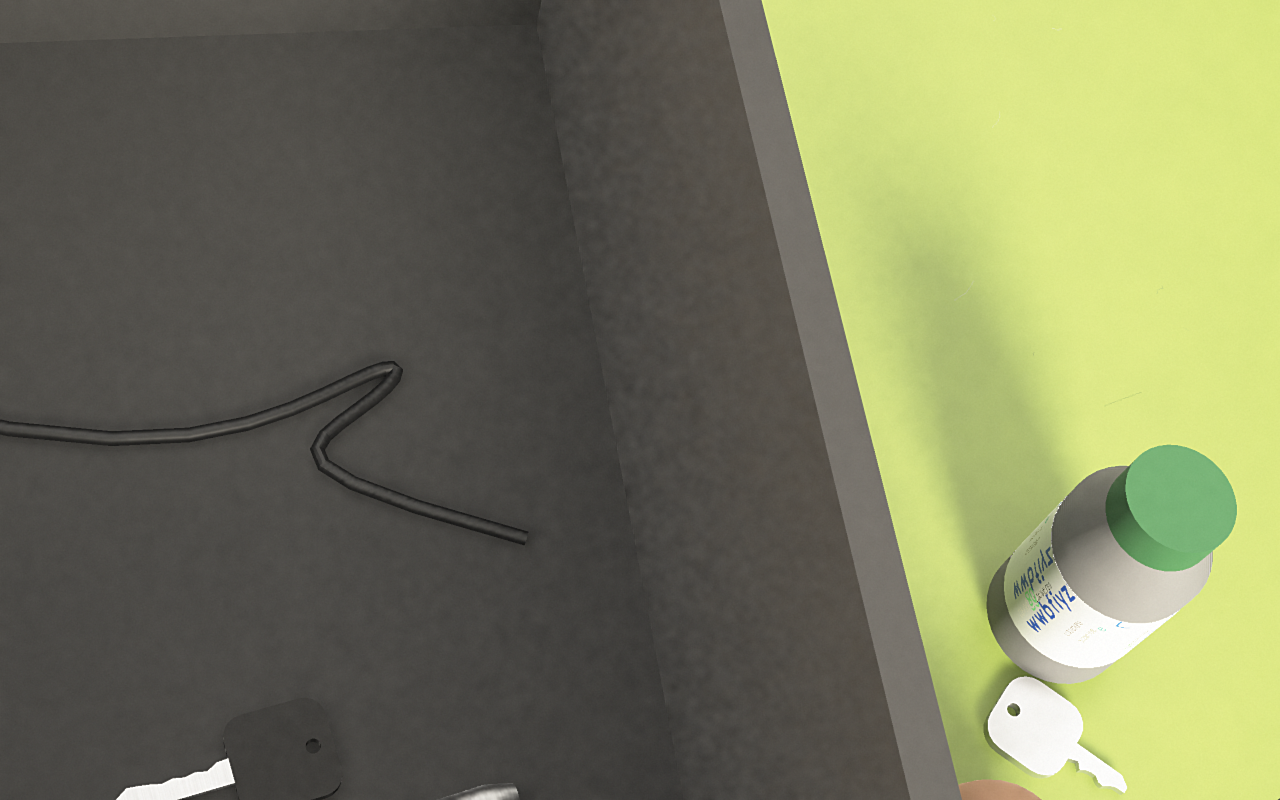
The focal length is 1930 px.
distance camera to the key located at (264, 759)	50.0 cm
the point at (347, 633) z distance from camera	52.2 cm
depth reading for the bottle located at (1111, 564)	50.0 cm
